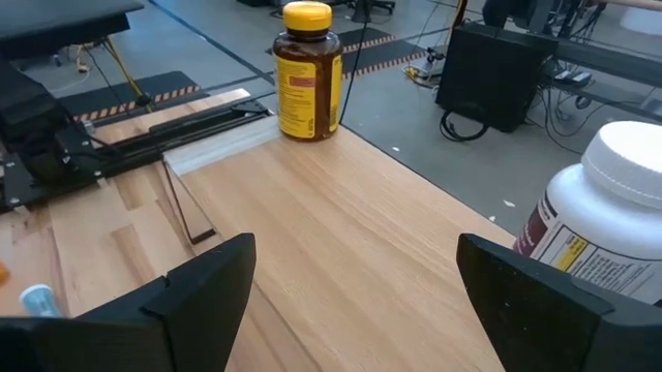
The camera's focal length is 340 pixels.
Is the target, the white bottle at (610,207), left or right of where the fingers are? Right
How far forward, along the gripper's axis, is the white bottle at (610,207) from the tips of the jaws (meters)? 0.057 m
